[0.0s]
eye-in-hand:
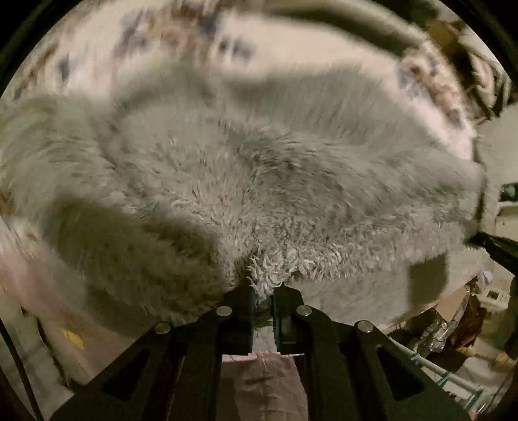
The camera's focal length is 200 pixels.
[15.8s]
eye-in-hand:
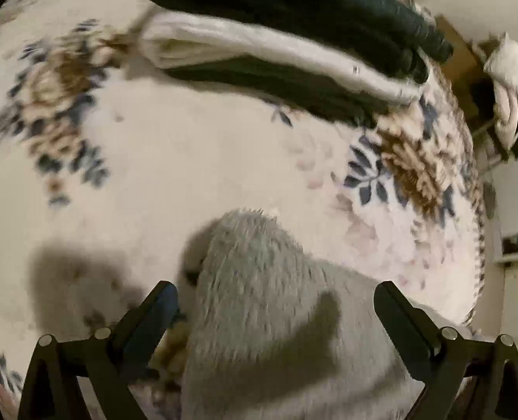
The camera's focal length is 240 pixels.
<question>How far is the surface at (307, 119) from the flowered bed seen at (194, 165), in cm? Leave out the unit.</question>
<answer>13.1</answer>
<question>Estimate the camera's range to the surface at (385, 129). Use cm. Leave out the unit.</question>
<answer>28.9</answer>
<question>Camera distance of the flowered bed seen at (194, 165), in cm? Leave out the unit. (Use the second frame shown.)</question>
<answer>19.0</answer>
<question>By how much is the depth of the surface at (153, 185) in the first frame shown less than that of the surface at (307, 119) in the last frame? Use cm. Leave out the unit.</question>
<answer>15.0</answer>
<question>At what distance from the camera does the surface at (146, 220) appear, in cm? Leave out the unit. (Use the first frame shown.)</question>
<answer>9.3</answer>
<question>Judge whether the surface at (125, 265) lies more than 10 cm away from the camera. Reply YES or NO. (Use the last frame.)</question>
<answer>YES</answer>
